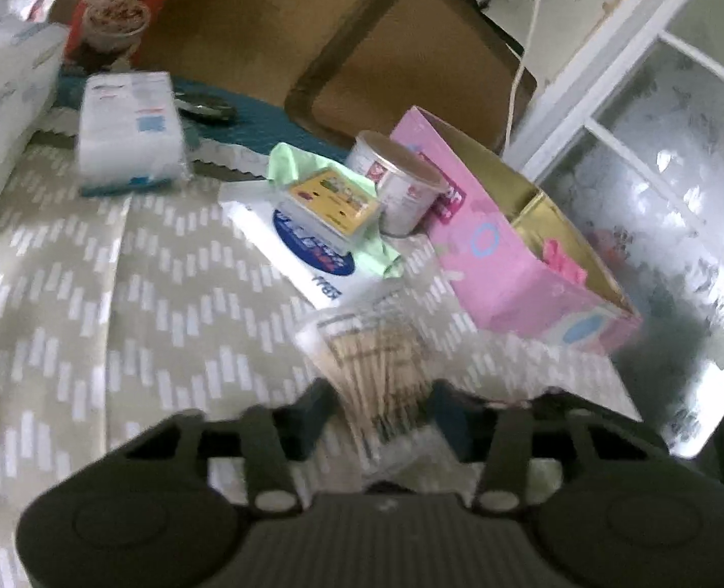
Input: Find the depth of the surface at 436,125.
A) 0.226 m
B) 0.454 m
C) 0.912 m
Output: B) 0.454 m
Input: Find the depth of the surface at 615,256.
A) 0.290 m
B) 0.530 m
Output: B) 0.530 m
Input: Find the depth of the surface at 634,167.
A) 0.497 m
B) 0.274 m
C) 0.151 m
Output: A) 0.497 m
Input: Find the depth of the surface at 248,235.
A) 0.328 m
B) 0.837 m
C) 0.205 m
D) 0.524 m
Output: C) 0.205 m
